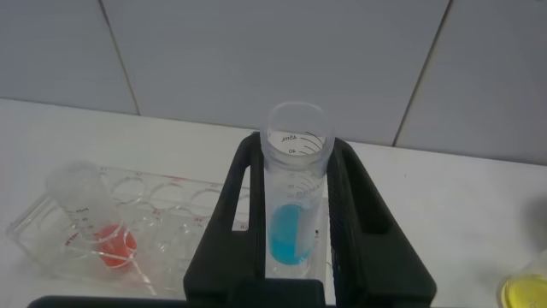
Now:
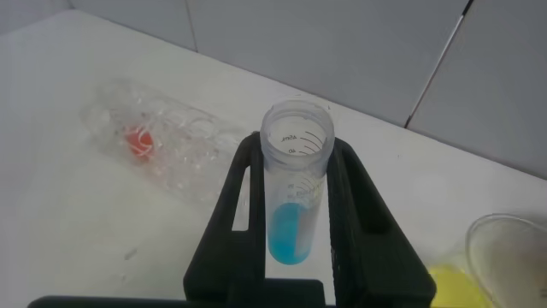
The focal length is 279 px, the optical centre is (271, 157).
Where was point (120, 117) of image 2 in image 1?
[90, 219]
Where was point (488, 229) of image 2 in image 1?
[520, 223]
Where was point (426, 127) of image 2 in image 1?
[414, 141]
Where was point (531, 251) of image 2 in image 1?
out of view
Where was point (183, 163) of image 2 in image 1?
[184, 256]
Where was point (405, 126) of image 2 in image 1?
[393, 144]
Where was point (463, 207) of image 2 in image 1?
[488, 208]
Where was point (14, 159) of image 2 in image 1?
out of view
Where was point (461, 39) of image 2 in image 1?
[439, 52]
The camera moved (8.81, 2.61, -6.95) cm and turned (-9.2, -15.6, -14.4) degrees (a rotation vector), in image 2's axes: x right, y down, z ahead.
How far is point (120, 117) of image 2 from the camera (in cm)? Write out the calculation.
Match in image 1: (90, 219)
Lens distortion: small
Corrected for the turn = (90, 219) rotated by (9.2, 15.6, 14.4) degrees = (181, 137)
Shift in x = 181 - 120 = 61 px
Pixels from centre = 181 - 271 = -90 px
Depth = (focal length · move right - pixels from centre · move ahead) / shift = (279 · 8.81 - (-90) · (-6.95)) / 61 = (2457.99 - 625.5) / 61 = 1832.49 / 61 = 30.0 cm
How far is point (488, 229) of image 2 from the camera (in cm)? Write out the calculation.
Match in image 1: (520, 223)
Lens distortion: small
Corrected for the turn = (520, 223) rotated by (9.2, 15.6, 14.4) degrees = (653, 280)
Shift in x = 653 - 488 = 165 px
Pixels from centre = 653 - 271 = 382 px
Depth = (focal length · move right - pixels from centre · move ahead) / shift = (279 · 8.81 - 382 · (-6.95)) / 165 = (2457.99 - (-2654.9)) / 165 = 5112.89 / 165 = 31.0 cm
